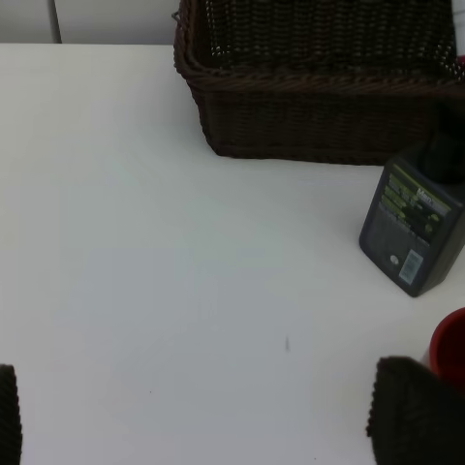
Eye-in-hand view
Q: Select the object farther from the gripper's fingertips: the bottle near column 427, row 207 or the deep dark brown wicker basket near column 332, row 81.
[1] the deep dark brown wicker basket [2] the bottle
A: [1] the deep dark brown wicker basket
Q: To come in line with the gripper, should the red round cup near column 457, row 343 be moved right or left in this photo?
[1] right [2] left
A: [2] left
